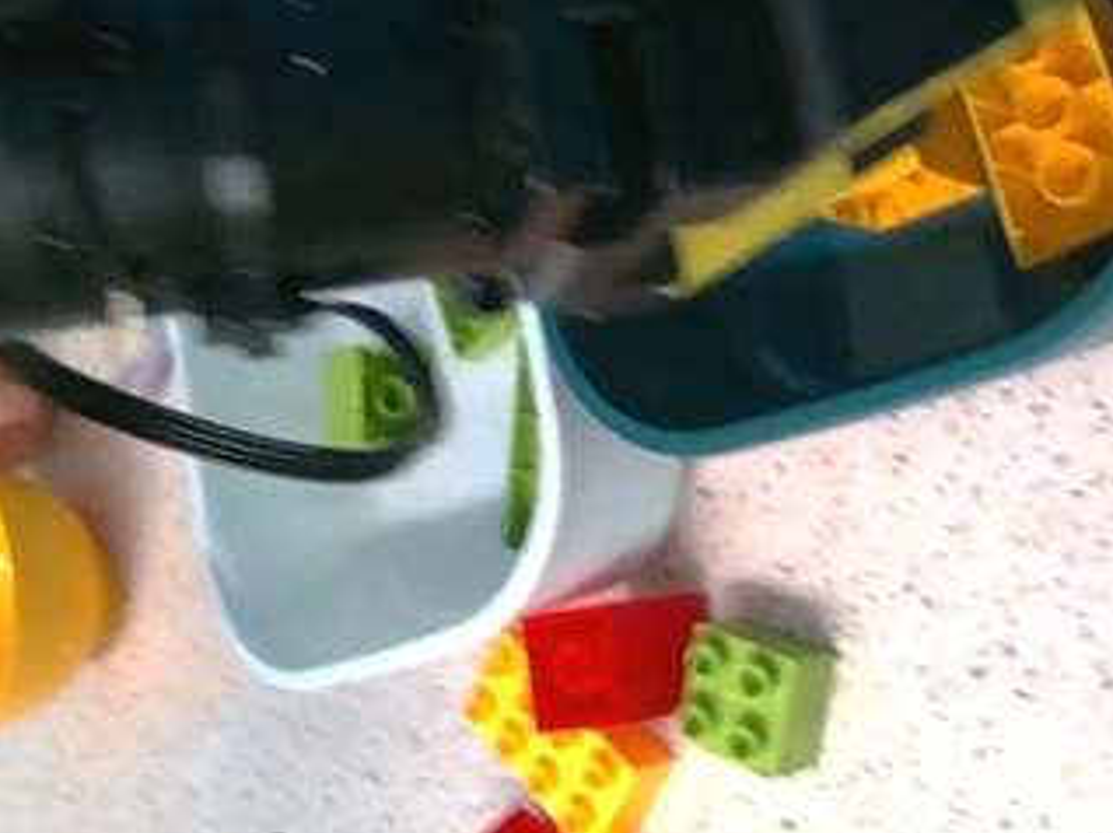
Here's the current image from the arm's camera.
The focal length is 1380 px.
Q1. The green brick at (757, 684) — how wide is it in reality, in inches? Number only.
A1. 1.4

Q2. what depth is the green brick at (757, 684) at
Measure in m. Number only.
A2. 0.341

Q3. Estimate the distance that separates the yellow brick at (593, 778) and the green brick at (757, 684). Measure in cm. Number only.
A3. 6.3

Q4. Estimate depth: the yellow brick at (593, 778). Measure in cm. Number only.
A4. 37.4

